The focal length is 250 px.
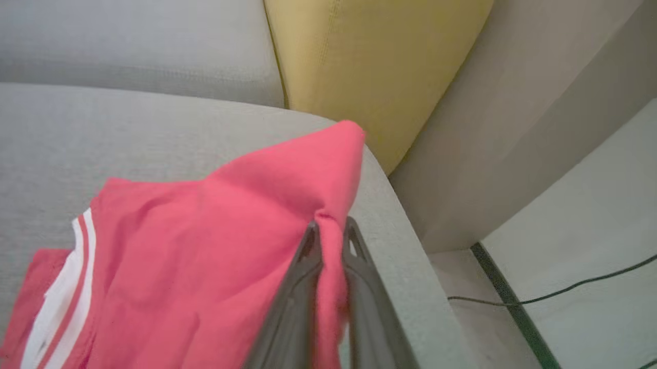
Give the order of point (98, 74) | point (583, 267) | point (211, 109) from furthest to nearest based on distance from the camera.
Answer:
point (583, 267) > point (98, 74) > point (211, 109)

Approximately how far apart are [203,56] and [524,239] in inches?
35.37

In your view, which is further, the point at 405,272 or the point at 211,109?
the point at 211,109

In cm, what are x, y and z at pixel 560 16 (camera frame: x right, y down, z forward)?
(34.7, -28.5, 35.5)

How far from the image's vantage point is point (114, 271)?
165 mm

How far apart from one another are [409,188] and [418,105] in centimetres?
24.0

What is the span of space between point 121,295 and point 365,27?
46.1 cm

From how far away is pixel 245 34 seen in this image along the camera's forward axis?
0.596m

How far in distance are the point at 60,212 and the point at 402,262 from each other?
30.2cm

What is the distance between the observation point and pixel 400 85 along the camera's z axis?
49.9 cm

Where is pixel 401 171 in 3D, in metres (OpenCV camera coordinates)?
(0.211, -0.100, 0.735)

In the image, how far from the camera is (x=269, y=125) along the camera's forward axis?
359 millimetres

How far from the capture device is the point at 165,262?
0.163 m

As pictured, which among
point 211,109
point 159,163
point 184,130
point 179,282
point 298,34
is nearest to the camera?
point 179,282

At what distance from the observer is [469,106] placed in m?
0.517

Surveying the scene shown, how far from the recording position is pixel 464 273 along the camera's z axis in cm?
78.2

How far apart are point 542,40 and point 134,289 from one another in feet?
1.978

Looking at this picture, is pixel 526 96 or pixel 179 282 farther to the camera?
pixel 526 96

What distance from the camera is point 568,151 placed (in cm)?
52.0

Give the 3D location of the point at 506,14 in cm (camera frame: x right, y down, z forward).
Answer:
(31.1, -33.6, 42.5)

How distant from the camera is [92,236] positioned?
17.6cm

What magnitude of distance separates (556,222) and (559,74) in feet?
1.360

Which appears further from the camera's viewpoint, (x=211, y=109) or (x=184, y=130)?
(x=211, y=109)
